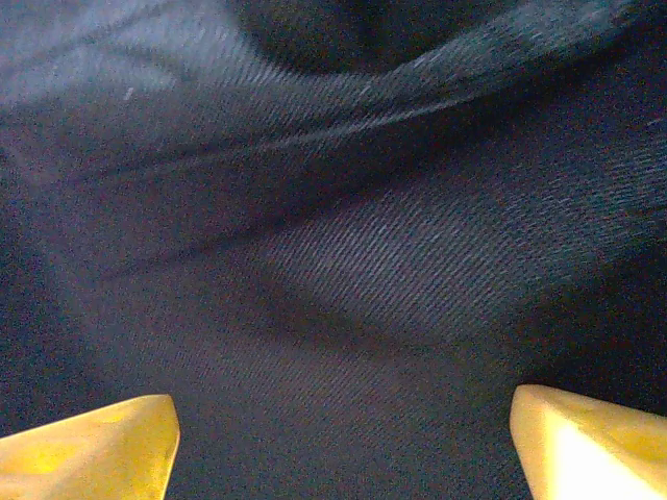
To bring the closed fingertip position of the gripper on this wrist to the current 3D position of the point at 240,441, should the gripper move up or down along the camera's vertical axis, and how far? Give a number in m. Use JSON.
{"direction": "down", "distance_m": 0.025}

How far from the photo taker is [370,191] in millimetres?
99

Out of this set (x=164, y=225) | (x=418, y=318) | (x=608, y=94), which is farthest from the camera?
(x=164, y=225)

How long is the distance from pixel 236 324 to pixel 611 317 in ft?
0.31

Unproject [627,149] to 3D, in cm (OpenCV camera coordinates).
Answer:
(5.7, -2.0, 7.9)

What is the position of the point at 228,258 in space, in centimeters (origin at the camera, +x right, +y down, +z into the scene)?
(-3.1, 0.2, 11.8)

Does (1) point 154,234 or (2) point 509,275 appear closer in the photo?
(2) point 509,275

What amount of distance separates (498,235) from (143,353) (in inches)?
4.73

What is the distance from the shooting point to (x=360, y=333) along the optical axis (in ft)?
0.35

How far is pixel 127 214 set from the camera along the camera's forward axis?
0.421 feet

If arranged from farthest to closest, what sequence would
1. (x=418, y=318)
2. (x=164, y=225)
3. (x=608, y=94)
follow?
(x=164, y=225) > (x=418, y=318) > (x=608, y=94)

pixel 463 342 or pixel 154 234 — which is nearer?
pixel 463 342

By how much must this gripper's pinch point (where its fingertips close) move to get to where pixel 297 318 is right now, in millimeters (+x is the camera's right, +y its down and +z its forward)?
(-12, -18, 19)

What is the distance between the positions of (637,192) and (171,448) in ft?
0.37

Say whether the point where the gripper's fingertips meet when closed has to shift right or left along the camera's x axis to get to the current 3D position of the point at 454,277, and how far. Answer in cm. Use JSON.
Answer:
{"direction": "right", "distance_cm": 2.6}

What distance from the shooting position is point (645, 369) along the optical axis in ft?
0.28

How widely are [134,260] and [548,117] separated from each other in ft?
0.40

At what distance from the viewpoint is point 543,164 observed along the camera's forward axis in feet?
0.28

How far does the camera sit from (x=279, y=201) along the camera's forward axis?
0.349ft

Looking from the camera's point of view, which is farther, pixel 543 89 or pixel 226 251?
pixel 226 251

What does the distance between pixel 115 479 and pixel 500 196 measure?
93mm

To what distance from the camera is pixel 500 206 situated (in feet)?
0.29

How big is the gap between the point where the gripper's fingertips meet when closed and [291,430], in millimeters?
38

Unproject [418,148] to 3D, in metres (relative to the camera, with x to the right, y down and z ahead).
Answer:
(0.018, -0.023, 0.090)

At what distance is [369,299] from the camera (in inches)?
3.99

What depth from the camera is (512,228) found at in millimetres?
90

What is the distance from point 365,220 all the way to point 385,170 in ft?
0.04
